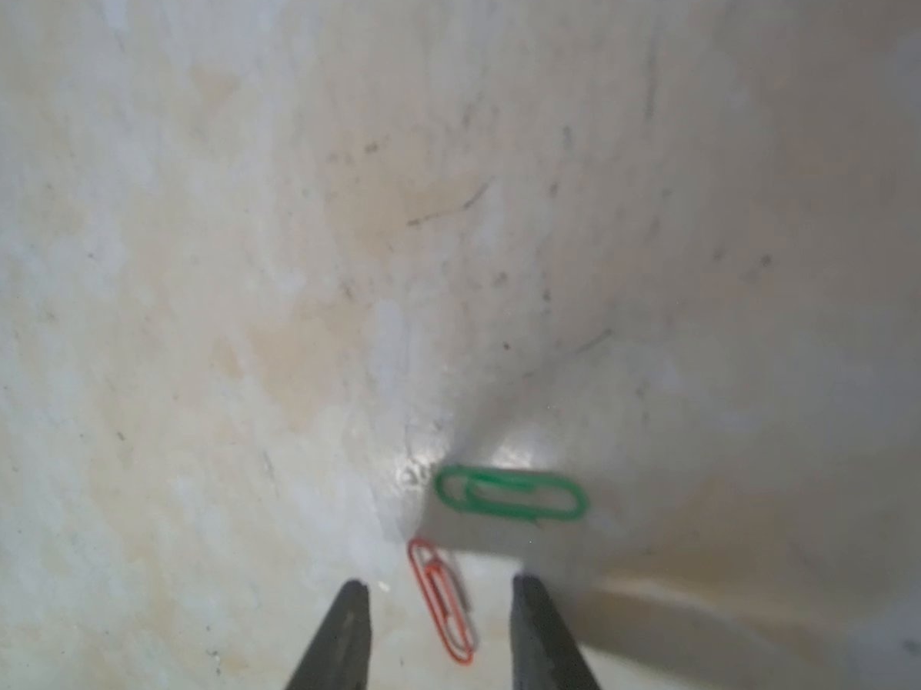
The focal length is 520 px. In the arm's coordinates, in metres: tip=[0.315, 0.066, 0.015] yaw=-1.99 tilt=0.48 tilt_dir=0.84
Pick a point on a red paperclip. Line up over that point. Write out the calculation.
Red paperclip: at (442, 600)
Spot straight below the gripper: (458, 574)
Offset right in the image ≈ -0.003 m
Offset up in the image ≈ -0.008 m
Image right, in the arm's axes = (cos(yaw), sin(yaw)) = (cos(-1.99), sin(-1.99)) = (-0.407, -0.913)
Image up, in the arm's axes = (-sin(yaw), cos(yaw)) = (0.913, -0.407)
Move = offset right × image right + offset up × image up = -0.003 × (-0.407, -0.913) + (-0.008) × (0.913, -0.407) = (-0.006, 0.006) m
New position = tip + move = (0.315, 0.066) + (-0.006, 0.006) = (0.309, 0.072) m
Distance to move = √((-0.006)² + 0.006²) = 0.008 m
Lined up to begin with (within 0.02 m)? 0.008 < 0.02, so yes
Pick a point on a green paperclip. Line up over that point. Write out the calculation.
Green paperclip: at (511, 491)
Spot straight below the gripper: (458, 574)
Offset right in the image ≈ 0.010 m
Offset up in the image ≈ 0.021 m
Image right, in the arm's axes = (cos(yaw), sin(yaw)) = (cos(-1.99), sin(-1.99)) = (-0.407, -0.913)
Image up, in the arm's axes = (-sin(yaw), cos(yaw)) = (0.913, -0.407)
Move = offset right × image right + offset up × image up = 0.010 × (-0.407, -0.913) + 0.021 × (0.913, -0.407) = (0.015, -0.018) m
New position = tip + move = (0.315, 0.066) + (0.015, -0.018) = (0.330, 0.048) m
Distance to move = √(0.015² + (-0.018)²) = 0.023 m
Lined up to begin with (within 0.02 m)? 0.023 ≥ 0.02, so no
